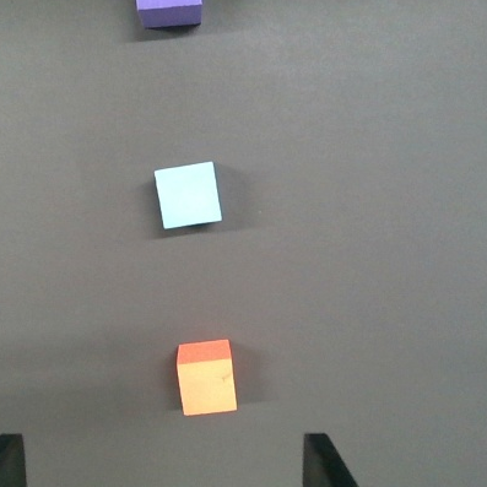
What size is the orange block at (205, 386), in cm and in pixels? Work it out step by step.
Actual size ~ 8.5 cm
Opposite edges: (201, 341), (209, 414)
Size in pixels = sqrt((209 - 201)**2 + (414 - 341)**2) = 73 px
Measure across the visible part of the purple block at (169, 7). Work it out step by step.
Actual size ~ 6.1 cm
Opposite edges: (136, 7), (201, 7)
Size in pixels = 201 - 136 = 65 px
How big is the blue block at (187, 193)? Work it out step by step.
Actual size ~ 5.9 cm
Opposite edges: (183, 166), (193, 226)
Size in pixels = sqrt((193 - 183)**2 + (226 - 166)**2) = 61 px
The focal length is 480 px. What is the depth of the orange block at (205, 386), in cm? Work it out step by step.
Depth = focal length * actual size / size in pixels = 480 * 8.5 / 73 = 55.9 cm
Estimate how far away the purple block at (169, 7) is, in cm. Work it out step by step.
Depth = focal length * actual size / size in pixels = 480 * 6.1 / 65 = 45.0 cm
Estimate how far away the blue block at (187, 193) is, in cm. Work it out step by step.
Depth = focal length * actual size / size in pixels = 480 * 5.9 / 61 = 46.4 cm
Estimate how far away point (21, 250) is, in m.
0.556
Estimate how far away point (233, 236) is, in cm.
54.5
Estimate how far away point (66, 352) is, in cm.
58.3
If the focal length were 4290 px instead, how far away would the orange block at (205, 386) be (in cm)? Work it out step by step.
Depth = focal length * actual size / size in pixels = 4290 * 8.5 / 73 = 499.5 cm
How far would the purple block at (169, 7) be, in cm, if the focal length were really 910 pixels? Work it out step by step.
Depth = focal length * actual size / size in pixels = 910 * 6.1 / 65 = 85.4 cm
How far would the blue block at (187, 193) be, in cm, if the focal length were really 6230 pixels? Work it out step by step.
Depth = focal length * actual size / size in pixels = 6230 * 5.9 / 61 = 602.6 cm
